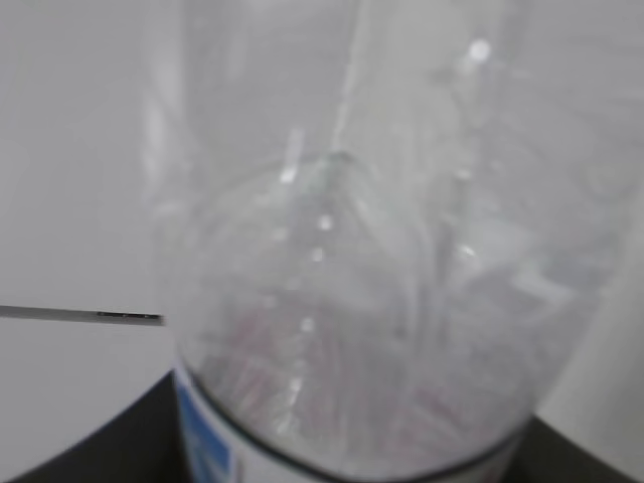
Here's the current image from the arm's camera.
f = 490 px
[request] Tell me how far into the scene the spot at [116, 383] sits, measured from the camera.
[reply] ~39.6 centimetres.
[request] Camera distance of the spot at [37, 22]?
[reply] ~34.1 centimetres.
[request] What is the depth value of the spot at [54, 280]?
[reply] ~39.6 centimetres.
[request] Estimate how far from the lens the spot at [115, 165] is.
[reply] ~38.6 centimetres.
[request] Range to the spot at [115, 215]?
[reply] ~40.0 centimetres.
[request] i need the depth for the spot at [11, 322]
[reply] ~39.8 centimetres.
